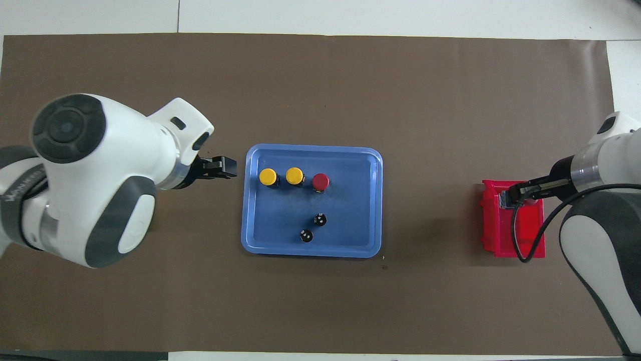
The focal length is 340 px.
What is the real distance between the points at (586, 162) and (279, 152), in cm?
60.6
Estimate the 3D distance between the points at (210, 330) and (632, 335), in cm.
77.2
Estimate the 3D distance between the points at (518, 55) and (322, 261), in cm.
72.9
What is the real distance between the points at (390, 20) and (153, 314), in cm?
94.6
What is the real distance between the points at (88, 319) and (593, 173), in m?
1.03
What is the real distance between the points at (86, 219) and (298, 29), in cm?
73.9
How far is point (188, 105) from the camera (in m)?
0.47
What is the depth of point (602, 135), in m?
0.46
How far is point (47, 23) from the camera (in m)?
0.92
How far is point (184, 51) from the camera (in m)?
0.89
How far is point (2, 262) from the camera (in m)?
0.84
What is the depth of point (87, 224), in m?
0.33
